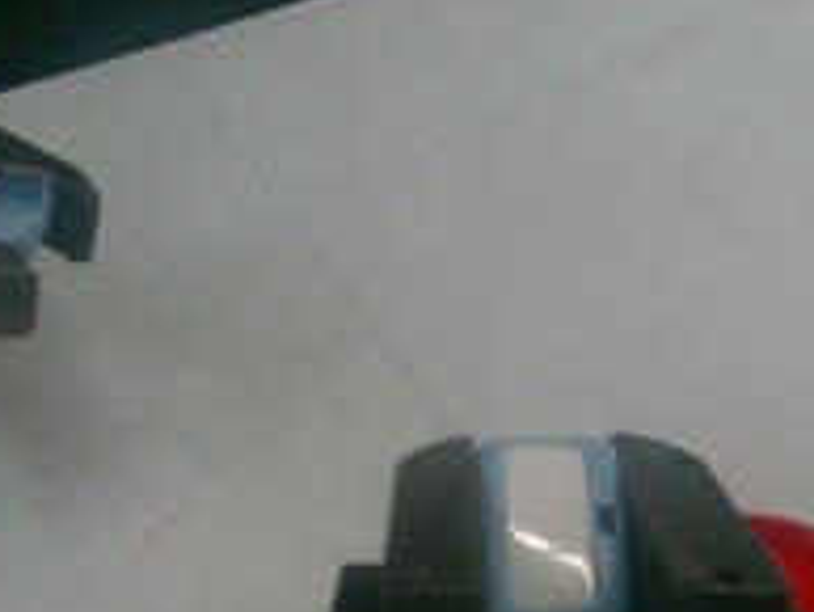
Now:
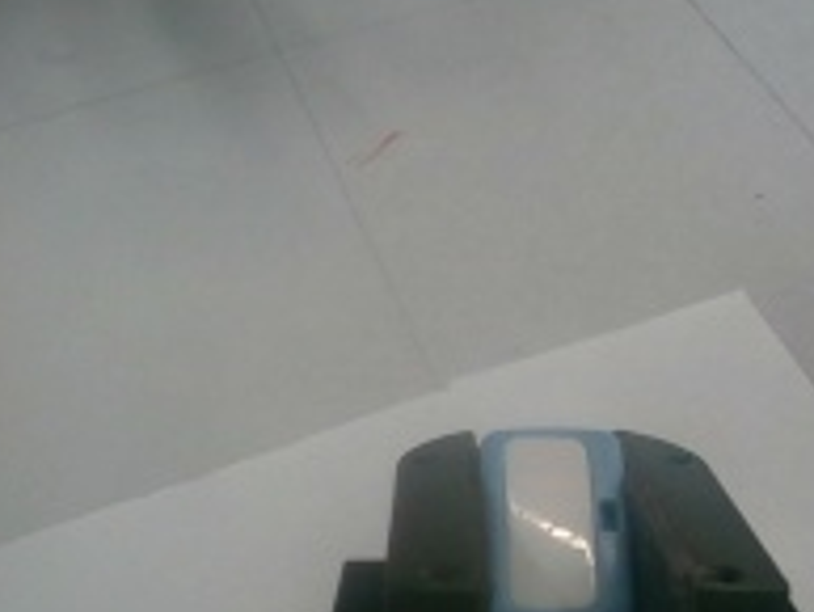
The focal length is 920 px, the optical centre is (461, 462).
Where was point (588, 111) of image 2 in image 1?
[321, 477]
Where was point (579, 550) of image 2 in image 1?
moved
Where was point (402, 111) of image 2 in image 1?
[181, 493]
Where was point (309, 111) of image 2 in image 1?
[111, 501]
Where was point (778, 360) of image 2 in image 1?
out of view
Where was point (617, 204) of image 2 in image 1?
[337, 555]
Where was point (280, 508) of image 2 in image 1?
out of view
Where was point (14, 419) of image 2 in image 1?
out of view
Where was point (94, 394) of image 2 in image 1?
out of view
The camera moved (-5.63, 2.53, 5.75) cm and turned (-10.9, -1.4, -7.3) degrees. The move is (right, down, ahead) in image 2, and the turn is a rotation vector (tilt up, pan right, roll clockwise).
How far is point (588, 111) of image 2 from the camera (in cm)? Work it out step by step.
Same point in image 1: (321, 477)
Lens distortion: small
With the camera's turn undone = (321, 477) rotated by (10.9, 1.4, 7.3) degrees = (352, 284)
Shift in x = 352 - 588 = -236 px
Pixels from centre = 352 - 461 = -109 px
Depth = (focal length × move right - pixels from centre × move ahead) / shift = (920 × (-5.63) - (-109) × 5.75) / (-236) = (-5179.6 - (-626.75)) / (-236) = -4552.85 / (-236) = 19.3 cm
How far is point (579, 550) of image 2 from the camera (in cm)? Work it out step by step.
Same point in image 1: it moved, so can't triangulate
Estimated depth ≈ 8.8 cm
